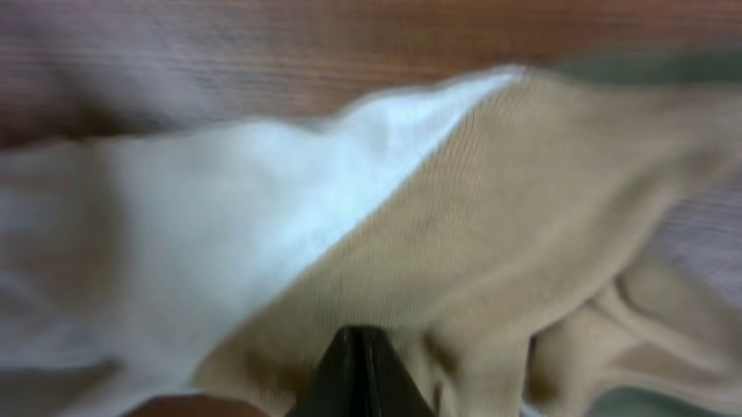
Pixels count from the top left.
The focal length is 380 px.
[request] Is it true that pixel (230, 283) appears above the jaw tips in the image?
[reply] yes
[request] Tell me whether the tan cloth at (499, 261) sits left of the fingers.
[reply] no
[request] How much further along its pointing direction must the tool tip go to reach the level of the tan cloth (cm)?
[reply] approximately 1.6 centimetres
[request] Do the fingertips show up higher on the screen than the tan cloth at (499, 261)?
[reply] no
